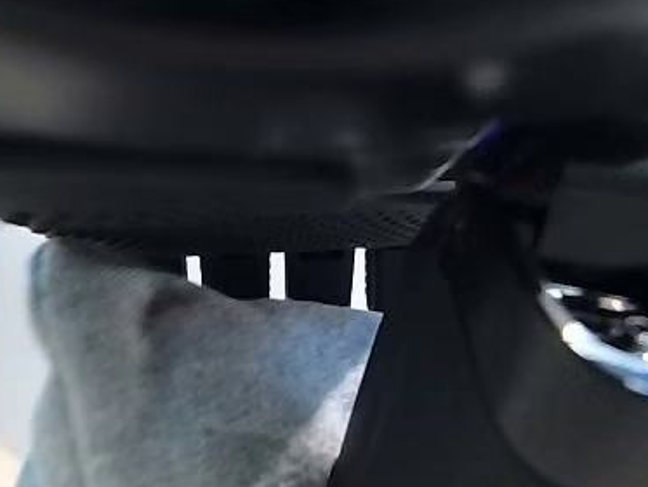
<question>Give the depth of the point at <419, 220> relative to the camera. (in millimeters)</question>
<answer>82 millimeters.</answer>
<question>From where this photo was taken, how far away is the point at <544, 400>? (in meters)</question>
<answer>0.056 meters.</answer>
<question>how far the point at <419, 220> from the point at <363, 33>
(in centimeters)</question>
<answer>3.3 centimeters.</answer>
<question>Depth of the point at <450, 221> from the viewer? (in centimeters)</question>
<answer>6.6 centimeters.</answer>
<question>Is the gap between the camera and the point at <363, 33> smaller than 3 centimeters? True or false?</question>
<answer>False.</answer>
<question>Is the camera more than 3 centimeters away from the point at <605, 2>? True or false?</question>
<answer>True.</answer>
